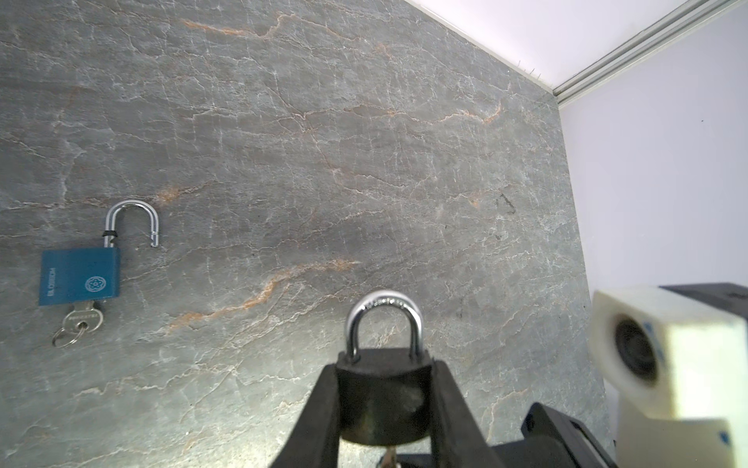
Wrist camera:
**Question:** What does the black padlock near [383, 377] measure across? Use cm. A rough figure will do. Write numbers in words.
**Answer:** Three centimetres

**Question:** Looking at this photo, is the blue padlock near [79, 272] or the silver shackle near [380, 298] farther from where the picture was taken?
**Answer:** The blue padlock

